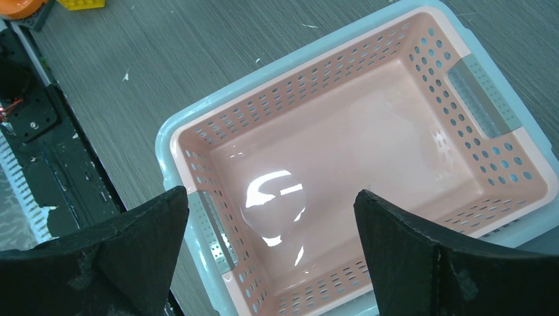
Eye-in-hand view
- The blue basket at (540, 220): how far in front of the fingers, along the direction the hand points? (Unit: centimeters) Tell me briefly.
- Roughly 3.8 cm ahead of the tips.
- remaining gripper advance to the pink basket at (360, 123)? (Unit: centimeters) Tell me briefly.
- About 18.1 cm.
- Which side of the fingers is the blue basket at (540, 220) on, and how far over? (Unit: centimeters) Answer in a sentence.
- It's 23.9 cm right.
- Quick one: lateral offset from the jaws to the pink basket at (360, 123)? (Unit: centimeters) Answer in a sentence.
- It comes to 10.8 cm right.
